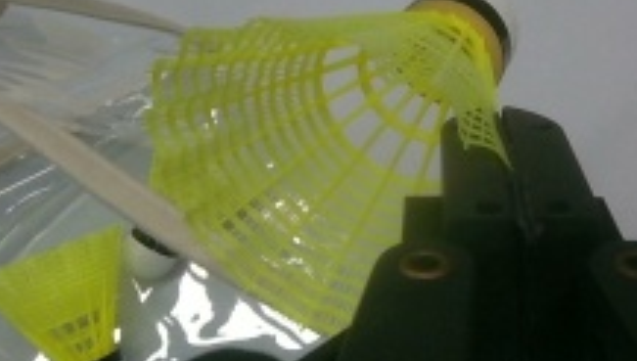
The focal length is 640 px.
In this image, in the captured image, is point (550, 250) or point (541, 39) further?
point (541, 39)

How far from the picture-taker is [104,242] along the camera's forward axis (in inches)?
13.06

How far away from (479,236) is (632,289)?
0.070ft

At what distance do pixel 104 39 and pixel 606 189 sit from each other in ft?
1.017

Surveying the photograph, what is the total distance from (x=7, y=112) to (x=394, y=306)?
0.144 meters

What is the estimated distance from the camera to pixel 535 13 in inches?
15.85

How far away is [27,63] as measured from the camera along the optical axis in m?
0.378

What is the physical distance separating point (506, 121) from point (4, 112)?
0.425 feet

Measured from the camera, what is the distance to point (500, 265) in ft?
0.261

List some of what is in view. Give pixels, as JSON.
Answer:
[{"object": "yellow shuttlecock", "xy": [312, 148]}]

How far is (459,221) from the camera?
81 millimetres

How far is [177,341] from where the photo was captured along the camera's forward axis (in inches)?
13.57

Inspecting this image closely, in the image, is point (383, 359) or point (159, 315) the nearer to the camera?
point (383, 359)

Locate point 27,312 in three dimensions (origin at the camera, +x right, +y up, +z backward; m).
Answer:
(-0.126, -0.057, -0.316)

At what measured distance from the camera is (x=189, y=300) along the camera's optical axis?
1.146ft

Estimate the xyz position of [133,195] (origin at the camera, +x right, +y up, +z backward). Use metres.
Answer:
(-0.043, -0.003, -0.162)

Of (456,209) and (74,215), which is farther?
(74,215)

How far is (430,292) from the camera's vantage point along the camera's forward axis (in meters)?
0.068
